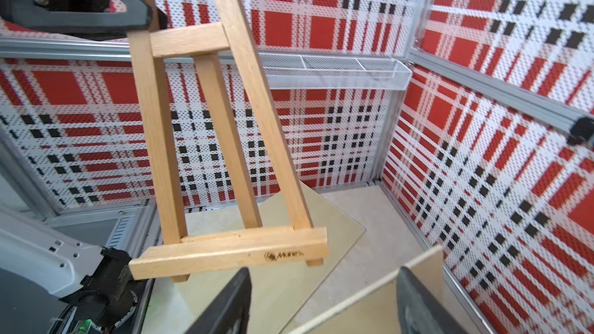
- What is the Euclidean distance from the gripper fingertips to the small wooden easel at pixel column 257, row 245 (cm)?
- 10.0 centimetres
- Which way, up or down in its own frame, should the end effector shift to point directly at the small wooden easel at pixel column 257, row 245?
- down
